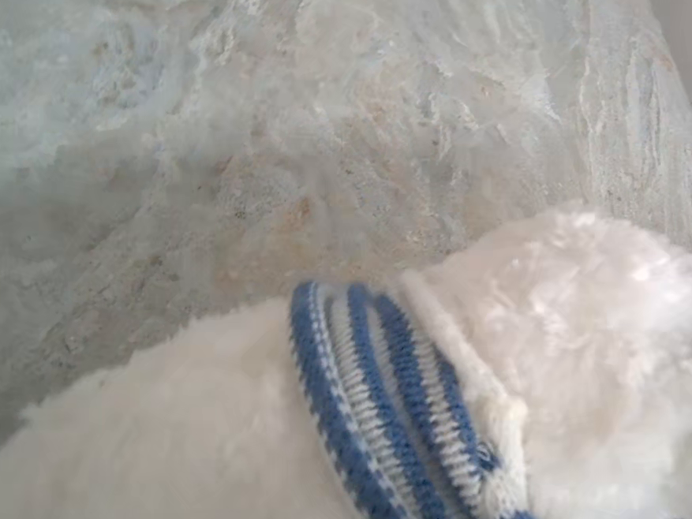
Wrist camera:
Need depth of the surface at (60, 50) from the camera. 391 millimetres
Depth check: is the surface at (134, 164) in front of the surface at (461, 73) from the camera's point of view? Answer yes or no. yes
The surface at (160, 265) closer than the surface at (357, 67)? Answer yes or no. yes
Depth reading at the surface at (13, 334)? 326 millimetres
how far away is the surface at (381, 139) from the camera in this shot 448 millimetres
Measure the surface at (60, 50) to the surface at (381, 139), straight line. 208 millimetres
